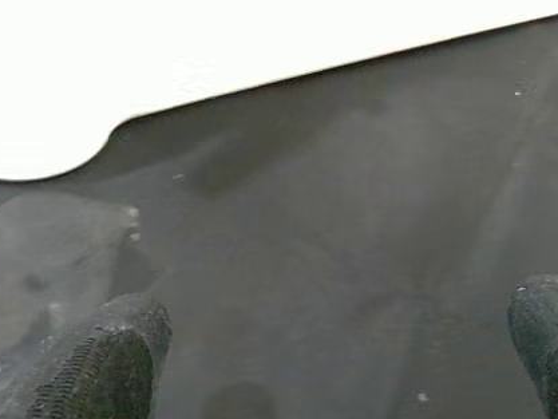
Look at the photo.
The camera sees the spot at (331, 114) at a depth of 26 cm.
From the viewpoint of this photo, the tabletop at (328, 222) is 21 cm away.
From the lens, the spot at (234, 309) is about 18 cm away.
